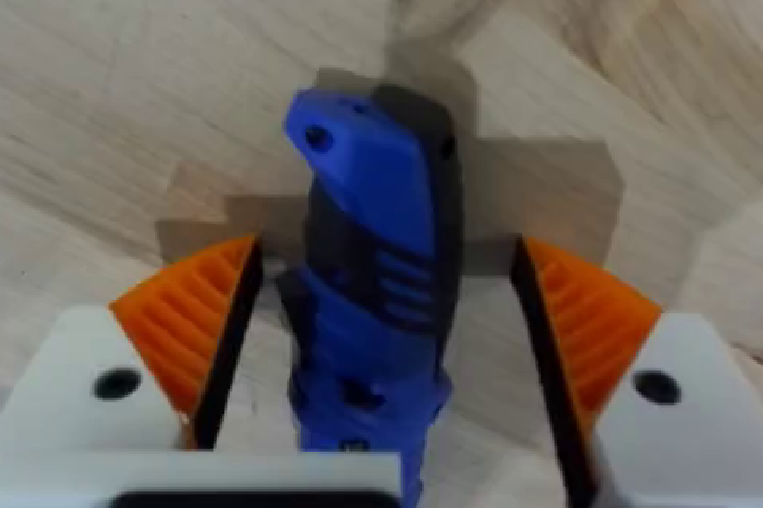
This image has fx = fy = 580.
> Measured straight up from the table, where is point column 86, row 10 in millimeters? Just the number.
0
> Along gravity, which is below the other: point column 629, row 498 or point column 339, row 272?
point column 339, row 272
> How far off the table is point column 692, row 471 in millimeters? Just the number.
118
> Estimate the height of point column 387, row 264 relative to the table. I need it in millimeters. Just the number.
30
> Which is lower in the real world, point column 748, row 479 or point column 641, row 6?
point column 641, row 6
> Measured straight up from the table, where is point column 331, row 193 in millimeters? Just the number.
25
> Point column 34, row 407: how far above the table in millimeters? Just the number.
103
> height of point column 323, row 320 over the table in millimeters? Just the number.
27
